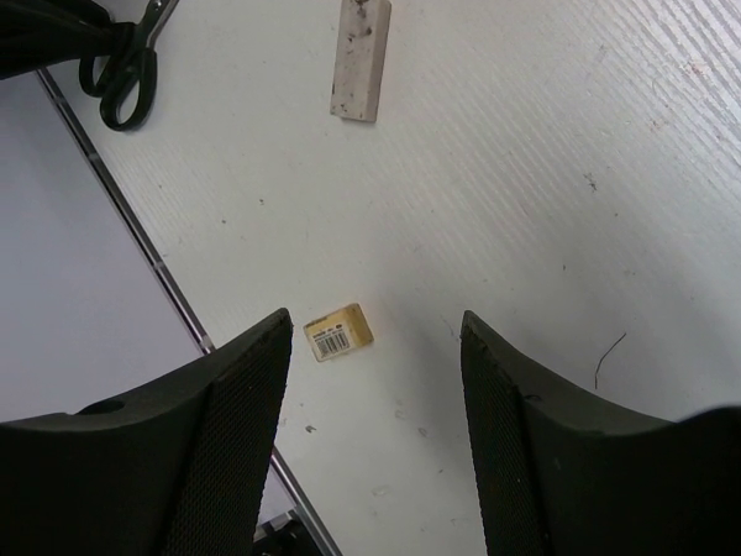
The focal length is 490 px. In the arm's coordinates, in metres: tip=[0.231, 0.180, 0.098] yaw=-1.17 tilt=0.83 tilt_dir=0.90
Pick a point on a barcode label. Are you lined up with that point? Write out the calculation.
Barcode label: at (330, 340)
Where the gripper would land if lowered straight down: (471, 273)
Offset right in the image: about -0.072 m
Offset up in the image: about -0.042 m
Image right, in the arm's axes = (cos(yaw), sin(yaw)) = (cos(-1.17), sin(-1.17)) = (0.390, -0.921)
Image up, in the arm's axes = (-sin(yaw), cos(yaw)) = (0.921, 0.390)
Move = offset right * image right + offset up * image up = -0.072 * (0.390, -0.921) + (-0.042) * (0.921, 0.390) = (-0.067, 0.050) m
Target = tip + move = (0.231, 0.180) + (-0.067, 0.050) = (0.164, 0.230) m
Length of the move = sqrt((-0.067)^2 + 0.050^2) = 0.084 m
Lined up (within 0.02 m)? 0.084 >= 0.02, so no
